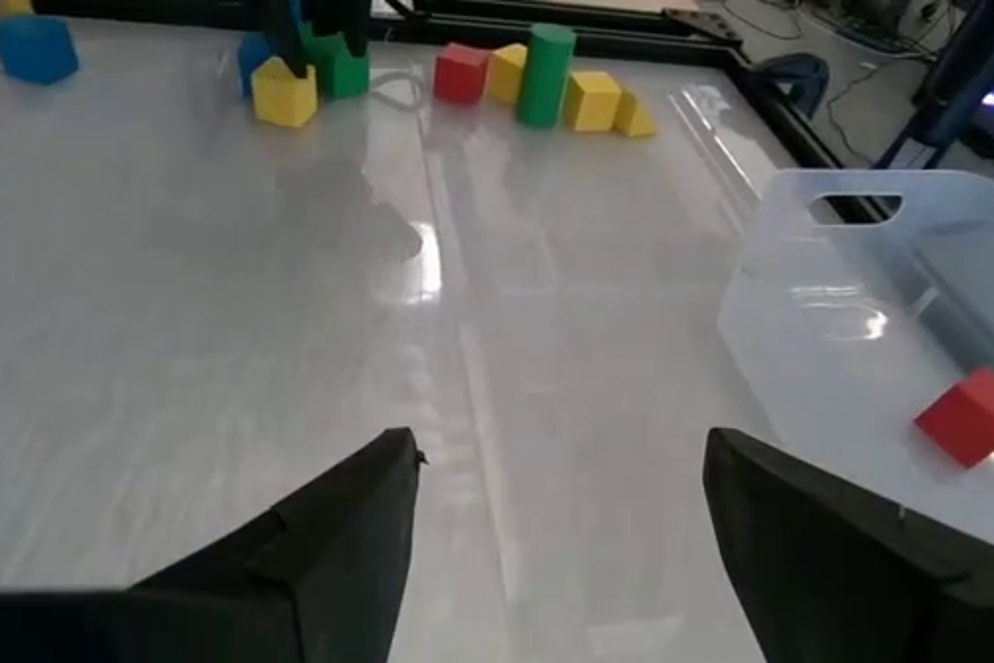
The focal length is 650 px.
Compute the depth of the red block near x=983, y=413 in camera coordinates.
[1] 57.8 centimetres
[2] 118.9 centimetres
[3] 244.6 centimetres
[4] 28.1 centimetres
[4]

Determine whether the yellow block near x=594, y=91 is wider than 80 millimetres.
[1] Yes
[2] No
[2]

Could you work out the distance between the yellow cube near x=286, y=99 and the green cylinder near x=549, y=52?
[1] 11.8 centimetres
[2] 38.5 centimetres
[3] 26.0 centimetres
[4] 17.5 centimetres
[4]

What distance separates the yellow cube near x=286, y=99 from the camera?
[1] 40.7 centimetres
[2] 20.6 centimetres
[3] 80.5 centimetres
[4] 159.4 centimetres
[1]

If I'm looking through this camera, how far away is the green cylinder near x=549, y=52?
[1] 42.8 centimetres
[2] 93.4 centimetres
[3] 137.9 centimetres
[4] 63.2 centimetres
[1]

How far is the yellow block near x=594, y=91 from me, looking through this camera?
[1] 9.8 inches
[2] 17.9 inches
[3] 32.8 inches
[2]

